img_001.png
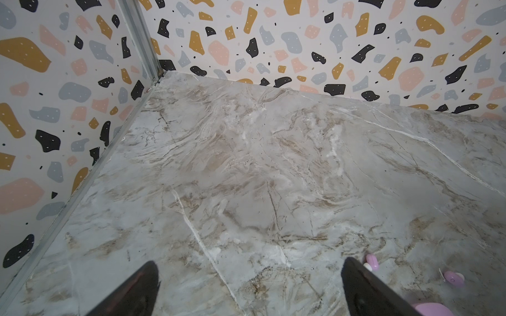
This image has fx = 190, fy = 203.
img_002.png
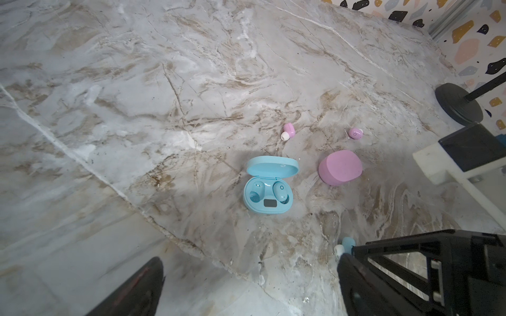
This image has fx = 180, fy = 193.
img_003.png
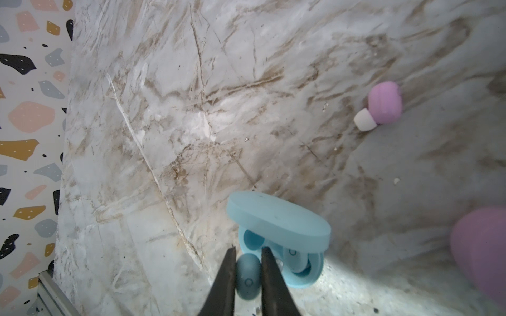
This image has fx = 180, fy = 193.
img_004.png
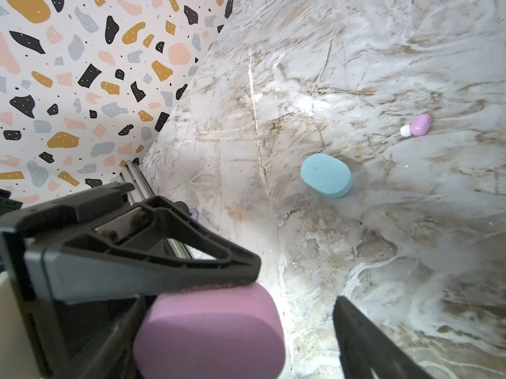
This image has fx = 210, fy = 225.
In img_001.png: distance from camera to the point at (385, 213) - 34 centimeters
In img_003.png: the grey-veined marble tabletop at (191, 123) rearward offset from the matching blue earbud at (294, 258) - 8 centimeters
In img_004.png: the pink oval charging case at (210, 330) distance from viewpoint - 8 centimeters
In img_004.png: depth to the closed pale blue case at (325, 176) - 25 centimeters
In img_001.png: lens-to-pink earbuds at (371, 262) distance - 28 centimeters
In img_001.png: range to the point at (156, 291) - 9 centimeters
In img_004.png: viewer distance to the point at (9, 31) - 37 centimeters
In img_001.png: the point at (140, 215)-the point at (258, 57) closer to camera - The point at (140, 215)
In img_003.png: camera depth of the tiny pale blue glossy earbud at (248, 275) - 8 centimeters
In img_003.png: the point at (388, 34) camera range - 11 centimeters
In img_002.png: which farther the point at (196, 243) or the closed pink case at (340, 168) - The closed pink case at (340, 168)
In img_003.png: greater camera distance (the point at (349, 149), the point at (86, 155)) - The point at (86, 155)
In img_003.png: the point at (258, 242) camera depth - 12 centimeters
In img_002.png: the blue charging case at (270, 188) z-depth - 21 centimeters
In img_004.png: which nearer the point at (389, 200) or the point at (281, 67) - The point at (389, 200)
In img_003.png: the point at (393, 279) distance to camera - 10 centimeters
